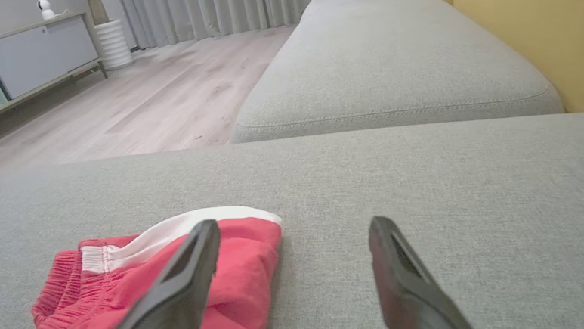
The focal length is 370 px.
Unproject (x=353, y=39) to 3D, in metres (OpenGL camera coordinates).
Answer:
(0.144, 0.290, -0.900)

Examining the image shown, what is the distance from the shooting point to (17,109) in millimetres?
2685

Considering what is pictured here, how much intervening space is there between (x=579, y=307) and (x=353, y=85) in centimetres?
51.5

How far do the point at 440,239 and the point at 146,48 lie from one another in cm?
436.9

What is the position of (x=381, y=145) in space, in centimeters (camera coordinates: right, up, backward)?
(9.6, 2.0, -40.4)

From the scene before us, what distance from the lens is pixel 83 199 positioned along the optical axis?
40.8 centimetres

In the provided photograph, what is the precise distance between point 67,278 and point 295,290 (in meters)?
0.154

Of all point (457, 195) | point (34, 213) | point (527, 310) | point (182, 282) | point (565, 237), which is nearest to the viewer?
point (182, 282)

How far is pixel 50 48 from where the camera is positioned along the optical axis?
248.7 cm

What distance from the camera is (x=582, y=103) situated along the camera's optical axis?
1.842 feet

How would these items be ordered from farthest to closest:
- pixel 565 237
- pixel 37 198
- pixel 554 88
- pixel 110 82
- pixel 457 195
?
pixel 110 82, pixel 554 88, pixel 37 198, pixel 457 195, pixel 565 237

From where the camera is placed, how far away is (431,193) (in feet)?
0.996

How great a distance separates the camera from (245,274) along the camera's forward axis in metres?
0.205

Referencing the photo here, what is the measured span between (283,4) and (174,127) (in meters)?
2.406

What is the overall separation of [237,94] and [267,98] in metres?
1.342

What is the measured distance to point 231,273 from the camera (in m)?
0.204

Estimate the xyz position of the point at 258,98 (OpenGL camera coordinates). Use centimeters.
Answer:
(-6.5, 12.4, -72.3)

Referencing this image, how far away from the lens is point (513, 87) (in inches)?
23.05

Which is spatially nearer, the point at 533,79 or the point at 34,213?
the point at 34,213

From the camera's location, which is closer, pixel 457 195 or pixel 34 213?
pixel 457 195

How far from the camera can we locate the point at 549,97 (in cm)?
57.5

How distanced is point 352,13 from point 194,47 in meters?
2.607

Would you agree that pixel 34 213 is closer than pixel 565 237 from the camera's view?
No
